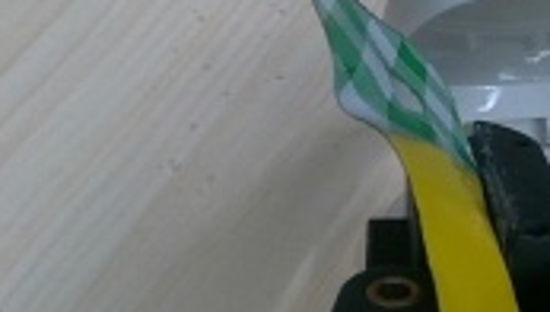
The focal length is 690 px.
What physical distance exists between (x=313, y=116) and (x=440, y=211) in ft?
0.642

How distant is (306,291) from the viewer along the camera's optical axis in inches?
10.47

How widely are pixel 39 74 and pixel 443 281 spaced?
245 mm

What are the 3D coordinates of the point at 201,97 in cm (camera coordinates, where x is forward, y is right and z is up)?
(28.2, -2.7, 2.3)

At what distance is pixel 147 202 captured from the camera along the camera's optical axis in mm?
277

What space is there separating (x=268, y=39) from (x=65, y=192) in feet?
0.317

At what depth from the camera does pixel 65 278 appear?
27.4cm

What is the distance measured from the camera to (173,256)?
10.72 inches

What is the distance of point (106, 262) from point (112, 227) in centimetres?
1.3

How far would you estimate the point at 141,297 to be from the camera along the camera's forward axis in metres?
0.271

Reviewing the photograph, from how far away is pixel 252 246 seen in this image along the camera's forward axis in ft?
0.887

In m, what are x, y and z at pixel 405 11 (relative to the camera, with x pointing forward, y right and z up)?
(0.106, 0.020, 0.023)

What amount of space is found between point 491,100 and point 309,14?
0.132m

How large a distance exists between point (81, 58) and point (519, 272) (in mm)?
239

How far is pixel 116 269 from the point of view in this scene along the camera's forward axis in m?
0.273

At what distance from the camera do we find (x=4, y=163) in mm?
283

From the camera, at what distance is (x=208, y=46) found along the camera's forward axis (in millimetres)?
285

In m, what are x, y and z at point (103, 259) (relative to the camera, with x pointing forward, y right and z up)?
(0.274, -0.062, -0.038)
